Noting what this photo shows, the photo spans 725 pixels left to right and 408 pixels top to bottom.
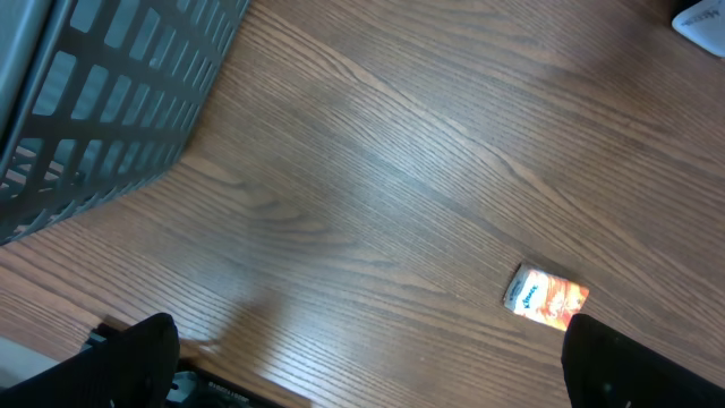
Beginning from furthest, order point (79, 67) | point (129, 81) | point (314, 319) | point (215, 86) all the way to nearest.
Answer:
point (314, 319) > point (215, 86) > point (129, 81) > point (79, 67)

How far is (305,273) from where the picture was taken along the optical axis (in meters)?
0.40

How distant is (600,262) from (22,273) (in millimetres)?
635

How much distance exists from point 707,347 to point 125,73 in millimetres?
656

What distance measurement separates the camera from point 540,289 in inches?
15.61

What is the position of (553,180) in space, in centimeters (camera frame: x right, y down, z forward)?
(21.1, -2.8, 40.9)

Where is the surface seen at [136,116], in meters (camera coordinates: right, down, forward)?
(-0.137, -0.054, 0.219)

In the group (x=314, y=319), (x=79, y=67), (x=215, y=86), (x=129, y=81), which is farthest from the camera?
(x=314, y=319)

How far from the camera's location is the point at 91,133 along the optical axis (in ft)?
0.60

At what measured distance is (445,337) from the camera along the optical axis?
1.386 feet

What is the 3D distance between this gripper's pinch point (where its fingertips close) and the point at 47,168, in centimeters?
16.5

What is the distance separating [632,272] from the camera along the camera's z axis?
0.43 meters

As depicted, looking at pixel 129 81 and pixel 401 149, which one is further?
pixel 401 149

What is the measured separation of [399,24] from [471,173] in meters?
0.17

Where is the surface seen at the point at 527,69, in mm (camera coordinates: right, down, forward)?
(175, -145, 392)

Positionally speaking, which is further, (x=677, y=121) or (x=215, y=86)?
(x=677, y=121)

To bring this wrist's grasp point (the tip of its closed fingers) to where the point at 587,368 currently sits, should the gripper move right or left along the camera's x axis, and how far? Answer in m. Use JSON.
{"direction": "right", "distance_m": 0.049}

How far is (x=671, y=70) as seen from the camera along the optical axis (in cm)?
40.5

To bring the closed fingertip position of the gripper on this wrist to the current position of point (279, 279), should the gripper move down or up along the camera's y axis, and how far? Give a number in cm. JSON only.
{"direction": "down", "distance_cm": 4.6}

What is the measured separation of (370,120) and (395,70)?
0.06 metres

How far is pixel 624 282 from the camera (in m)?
0.43

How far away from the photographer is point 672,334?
44.6cm

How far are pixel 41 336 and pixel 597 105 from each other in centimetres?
65.3

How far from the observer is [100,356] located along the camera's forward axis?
72 millimetres

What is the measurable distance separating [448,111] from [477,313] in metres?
0.23

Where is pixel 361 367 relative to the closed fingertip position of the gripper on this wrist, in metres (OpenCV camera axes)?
(-0.002, 0.152, 0.325)
